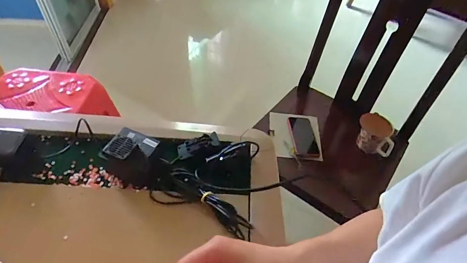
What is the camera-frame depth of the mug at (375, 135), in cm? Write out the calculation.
Edges: (375, 112), (375, 154)
Real span across the view: about 12.9 cm
Span in the image = 154 - 112 = 42 px
Focal length: about 320 px
Depth = focal length * real span / span in the image = 320 * 12.9 / 42 = 98.3 cm
